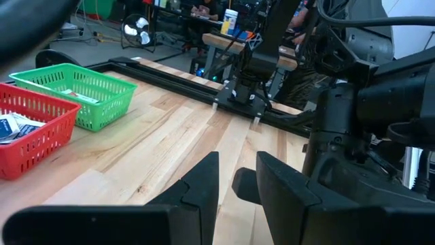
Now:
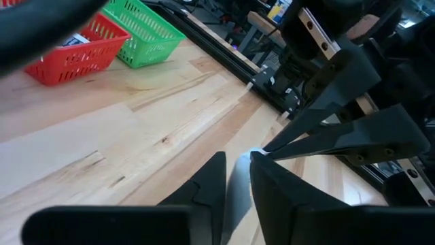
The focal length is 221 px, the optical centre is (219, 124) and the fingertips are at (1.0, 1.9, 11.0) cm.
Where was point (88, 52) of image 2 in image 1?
[46, 133]
